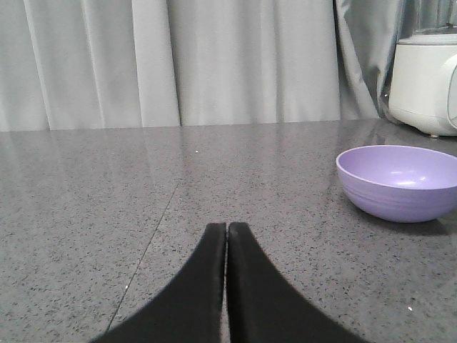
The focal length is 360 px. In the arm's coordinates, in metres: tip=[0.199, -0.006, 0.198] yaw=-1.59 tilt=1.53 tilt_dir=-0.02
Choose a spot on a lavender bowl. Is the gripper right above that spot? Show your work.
Lavender bowl: pixel (370, 171)
Where the gripper would land: below the picture
Offset right in the picture ≈ 0.181 m
Offset up in the picture ≈ 0.305 m
Picture right, in the arm's axes = (cos(yaw), sin(yaw)) = (cos(-1.59), sin(-1.59)) = (-0.019, -1.000)
Picture up, in the arm's axes = (-sin(yaw), cos(yaw)) = (1.000, -0.019)
Move = offset right × picture right + offset up × picture up = 0.181 × (-0.019, -1.000) + 0.305 × (1.000, -0.019) = (0.302, -0.187) m
New position = tip + move = (0.199, -0.006) + (0.302, -0.187) = (0.501, -0.193) m
Length of the move = √(0.302² + (-0.187)²) = 0.355 m
Lined up (within 0.02 m)? 0.355 ≥ 0.02, so no
